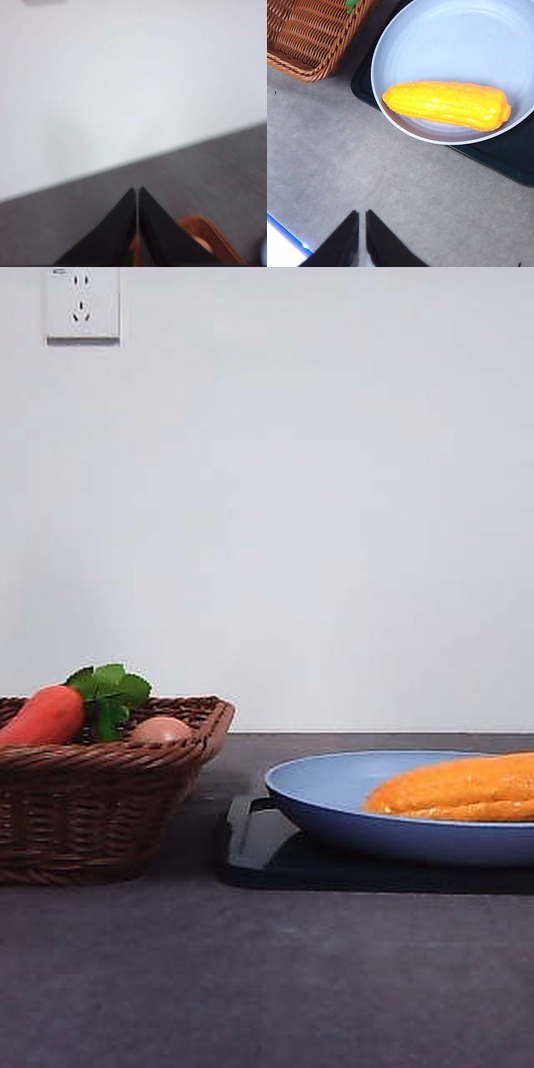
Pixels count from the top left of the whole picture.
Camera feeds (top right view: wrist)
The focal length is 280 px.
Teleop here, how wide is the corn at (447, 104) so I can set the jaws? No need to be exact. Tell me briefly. Probably around 44 mm.
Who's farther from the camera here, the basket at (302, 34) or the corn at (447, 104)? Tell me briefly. Probably the basket.
